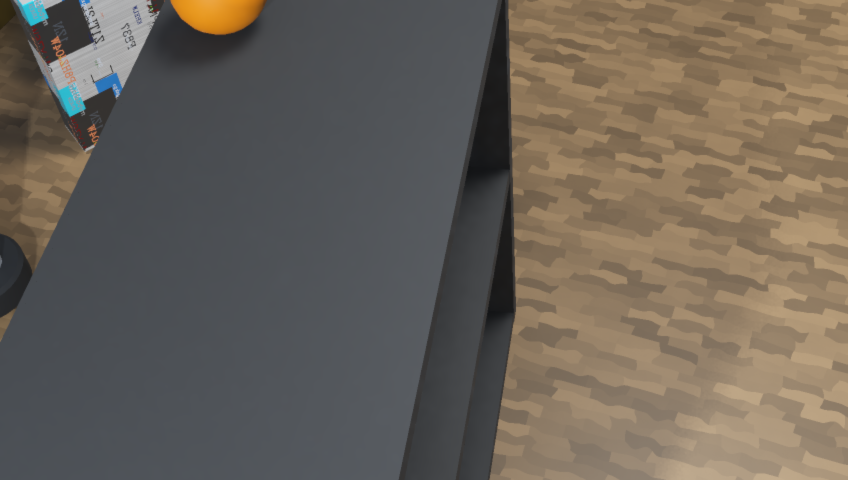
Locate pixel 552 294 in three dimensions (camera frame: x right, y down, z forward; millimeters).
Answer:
(124, 52, 1127)

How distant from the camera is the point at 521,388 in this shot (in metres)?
1.06

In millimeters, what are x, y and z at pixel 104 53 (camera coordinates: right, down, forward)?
(-337, -197, 1234)

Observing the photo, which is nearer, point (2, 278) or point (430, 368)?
point (430, 368)

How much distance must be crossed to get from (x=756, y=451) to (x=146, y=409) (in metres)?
0.60

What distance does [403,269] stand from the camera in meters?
0.64

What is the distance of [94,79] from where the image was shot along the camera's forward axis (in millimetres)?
1247

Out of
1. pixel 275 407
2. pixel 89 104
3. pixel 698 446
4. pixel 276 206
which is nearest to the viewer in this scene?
pixel 275 407

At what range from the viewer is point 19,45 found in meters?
1.43

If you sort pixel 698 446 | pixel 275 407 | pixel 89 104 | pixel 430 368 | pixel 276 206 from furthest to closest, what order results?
1. pixel 89 104
2. pixel 698 446
3. pixel 430 368
4. pixel 276 206
5. pixel 275 407

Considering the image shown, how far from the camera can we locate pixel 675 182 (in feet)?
3.96

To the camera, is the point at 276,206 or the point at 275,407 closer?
the point at 275,407

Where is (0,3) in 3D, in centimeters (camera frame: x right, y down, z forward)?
(-52.0, -29.0, 143.7)

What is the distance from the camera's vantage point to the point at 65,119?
129.8cm

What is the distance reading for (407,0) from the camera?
0.78 metres

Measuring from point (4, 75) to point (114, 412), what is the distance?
0.92 meters

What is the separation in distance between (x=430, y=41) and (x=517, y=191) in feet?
1.56

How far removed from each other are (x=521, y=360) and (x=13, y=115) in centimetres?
67.3

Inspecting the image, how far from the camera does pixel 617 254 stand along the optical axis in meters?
1.15

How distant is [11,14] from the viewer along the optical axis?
1.46 metres

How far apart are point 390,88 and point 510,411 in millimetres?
415

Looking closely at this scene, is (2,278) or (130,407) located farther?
(2,278)
